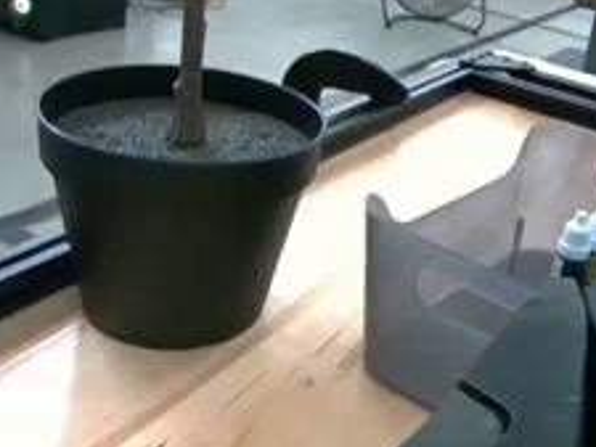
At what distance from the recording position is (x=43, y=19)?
3194 mm

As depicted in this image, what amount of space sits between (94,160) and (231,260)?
0.071 metres

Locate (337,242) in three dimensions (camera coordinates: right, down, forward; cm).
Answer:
(2.5, 1.0, 50.7)

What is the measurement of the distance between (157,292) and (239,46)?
2.748m

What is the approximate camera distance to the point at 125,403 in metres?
0.375

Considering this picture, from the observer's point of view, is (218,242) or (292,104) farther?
(292,104)

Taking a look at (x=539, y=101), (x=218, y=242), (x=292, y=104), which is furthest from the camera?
(x=539, y=101)

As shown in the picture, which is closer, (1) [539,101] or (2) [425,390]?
(2) [425,390]

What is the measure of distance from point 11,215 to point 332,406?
1.913m

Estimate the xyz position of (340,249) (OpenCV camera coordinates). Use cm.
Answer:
(2.6, 1.5, 50.0)

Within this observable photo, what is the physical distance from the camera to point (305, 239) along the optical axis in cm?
50.7

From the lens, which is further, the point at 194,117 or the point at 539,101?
the point at 539,101

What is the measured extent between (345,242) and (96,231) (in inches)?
6.59

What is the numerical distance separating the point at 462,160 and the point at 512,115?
13.5 cm

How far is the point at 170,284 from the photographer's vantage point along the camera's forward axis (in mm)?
386

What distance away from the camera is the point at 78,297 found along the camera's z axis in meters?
0.439

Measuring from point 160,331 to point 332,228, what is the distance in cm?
14.8

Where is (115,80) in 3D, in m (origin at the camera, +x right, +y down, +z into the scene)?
(-0.083, -0.068, 0.434)

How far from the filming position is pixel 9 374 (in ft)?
1.272

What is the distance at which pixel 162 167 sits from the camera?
35.0 cm

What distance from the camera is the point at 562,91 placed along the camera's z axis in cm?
79.0

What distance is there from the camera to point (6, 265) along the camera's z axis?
16.84 inches

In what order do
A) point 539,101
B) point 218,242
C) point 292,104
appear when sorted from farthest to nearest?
point 539,101
point 292,104
point 218,242
